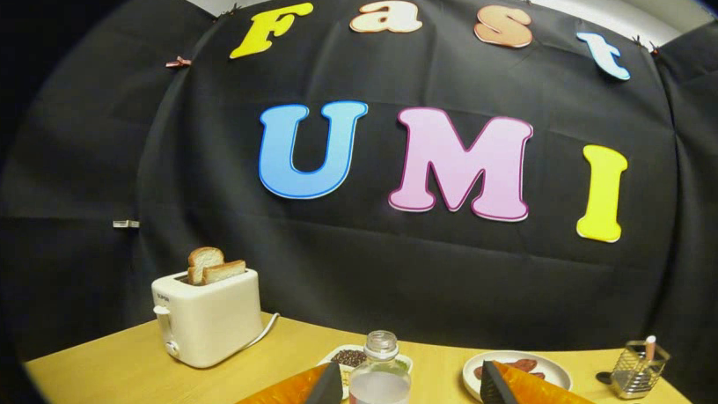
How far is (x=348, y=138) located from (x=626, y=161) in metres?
0.788

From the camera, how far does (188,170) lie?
0.892m

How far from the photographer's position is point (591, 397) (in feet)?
0.810

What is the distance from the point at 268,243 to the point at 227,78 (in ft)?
2.365

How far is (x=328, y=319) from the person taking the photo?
710mm

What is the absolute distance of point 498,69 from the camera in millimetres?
678

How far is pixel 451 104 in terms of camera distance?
69.2cm

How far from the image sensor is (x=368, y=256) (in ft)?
2.284

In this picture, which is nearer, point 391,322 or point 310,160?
point 391,322

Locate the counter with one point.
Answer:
[128, 378]

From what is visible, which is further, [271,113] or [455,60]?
[271,113]

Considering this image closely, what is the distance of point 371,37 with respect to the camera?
30.76 inches

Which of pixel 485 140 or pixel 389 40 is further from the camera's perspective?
pixel 389 40

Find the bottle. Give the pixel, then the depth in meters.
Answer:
(379, 402), 0.169 meters

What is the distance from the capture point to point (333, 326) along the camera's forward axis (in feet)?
2.312

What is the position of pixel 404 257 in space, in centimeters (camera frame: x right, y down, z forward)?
(10.7, 15.2, 67.2)

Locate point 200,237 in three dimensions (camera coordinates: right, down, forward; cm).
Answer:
(-53.4, 10.6, 85.2)

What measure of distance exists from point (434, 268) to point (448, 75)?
1.961 feet

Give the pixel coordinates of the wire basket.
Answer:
(639, 370)

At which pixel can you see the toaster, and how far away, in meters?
(208, 316), 0.395 meters

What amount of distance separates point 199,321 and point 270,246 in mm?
401
